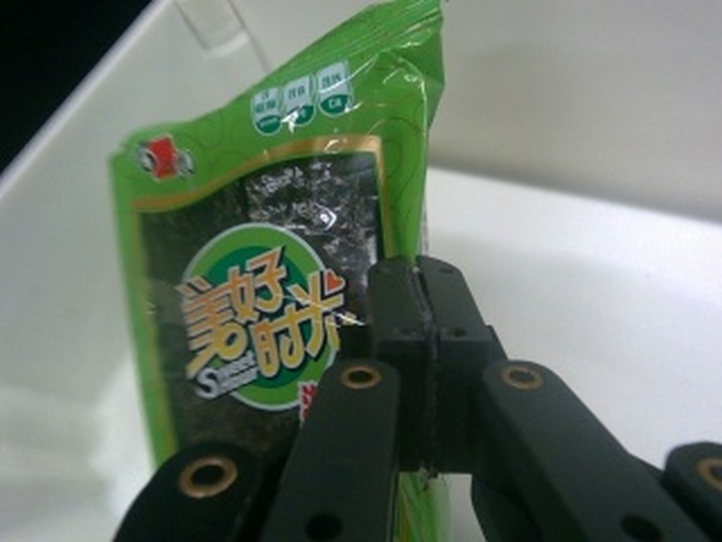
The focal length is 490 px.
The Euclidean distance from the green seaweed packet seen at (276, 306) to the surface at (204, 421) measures 4.0 cm.
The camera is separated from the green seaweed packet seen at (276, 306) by 12.1 cm.
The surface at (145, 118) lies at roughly 18.7 cm from the camera.
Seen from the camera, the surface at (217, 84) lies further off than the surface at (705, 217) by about 5.5 cm.
